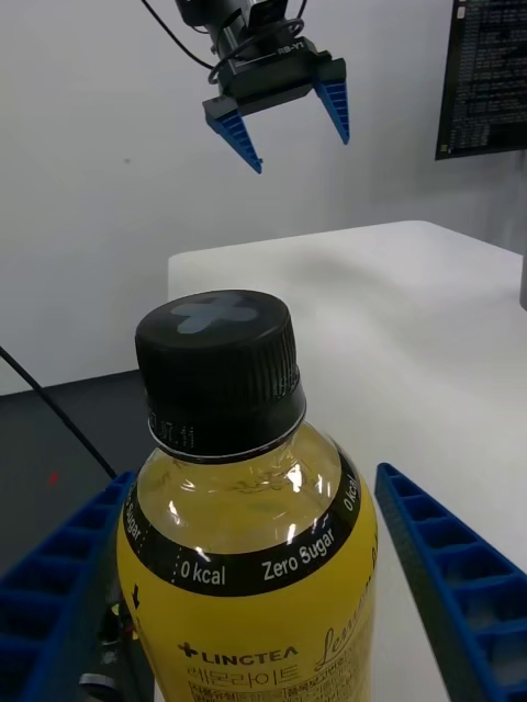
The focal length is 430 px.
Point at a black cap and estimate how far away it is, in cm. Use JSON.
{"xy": [219, 376], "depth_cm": 7.3}
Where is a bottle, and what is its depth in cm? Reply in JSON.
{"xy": [244, 546], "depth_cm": 8.0}
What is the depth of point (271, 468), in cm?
8.5
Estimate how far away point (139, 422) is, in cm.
165.5
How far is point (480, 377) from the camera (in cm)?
41.7
